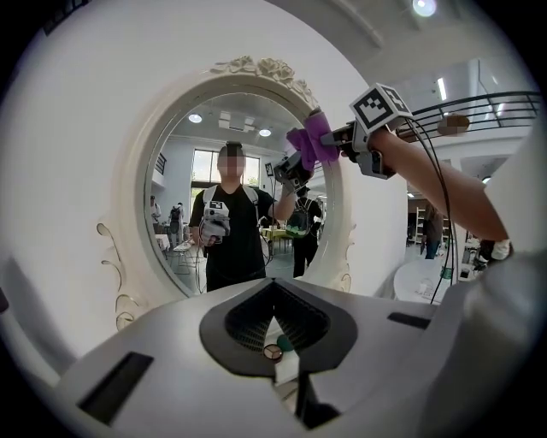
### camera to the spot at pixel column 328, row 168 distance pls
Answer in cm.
36.4 cm

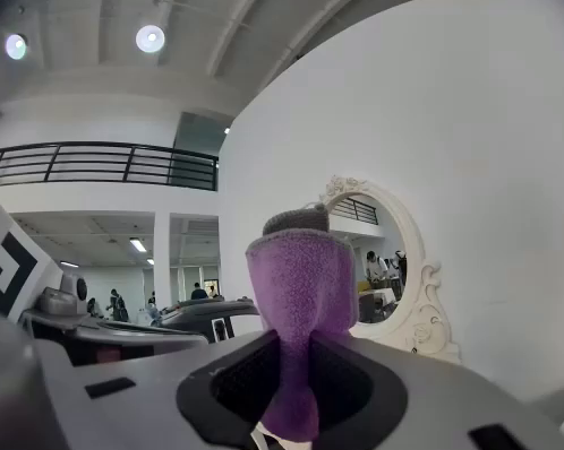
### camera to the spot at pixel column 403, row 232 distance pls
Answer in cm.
48.2 cm

